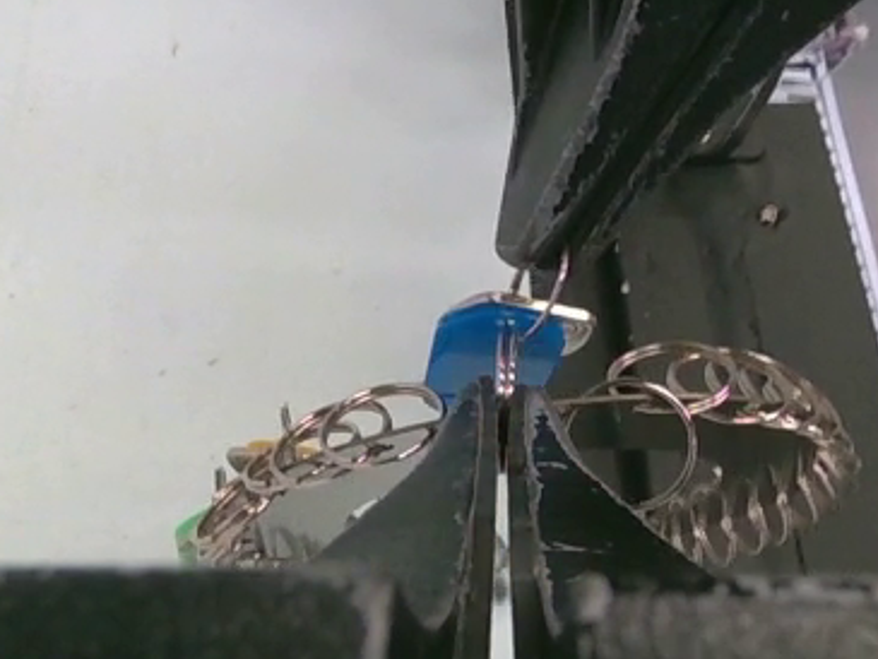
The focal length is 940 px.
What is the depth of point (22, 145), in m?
0.420
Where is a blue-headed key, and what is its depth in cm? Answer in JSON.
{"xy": [465, 347], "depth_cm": 17.0}
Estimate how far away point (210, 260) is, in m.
0.408
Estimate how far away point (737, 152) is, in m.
0.462
